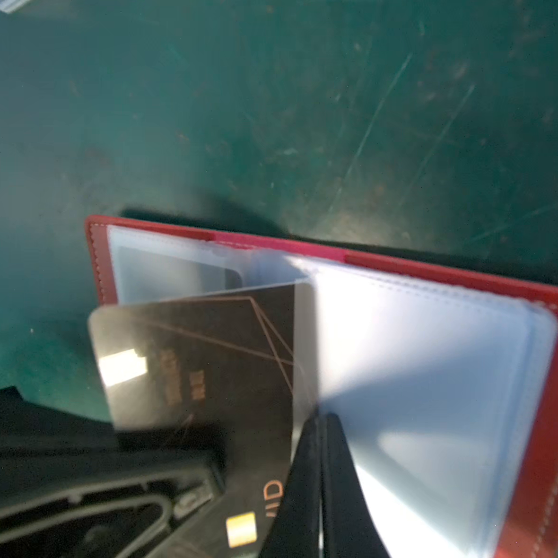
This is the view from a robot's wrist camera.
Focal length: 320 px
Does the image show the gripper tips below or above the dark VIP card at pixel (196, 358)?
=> In the image, the gripper tips are below the dark VIP card at pixel (196, 358).
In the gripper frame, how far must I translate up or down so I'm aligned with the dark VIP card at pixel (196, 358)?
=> It's 2.9 centimetres up.
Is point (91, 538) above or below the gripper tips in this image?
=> In the image, point (91, 538) is below the gripper tips.
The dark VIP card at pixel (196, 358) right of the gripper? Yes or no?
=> No.
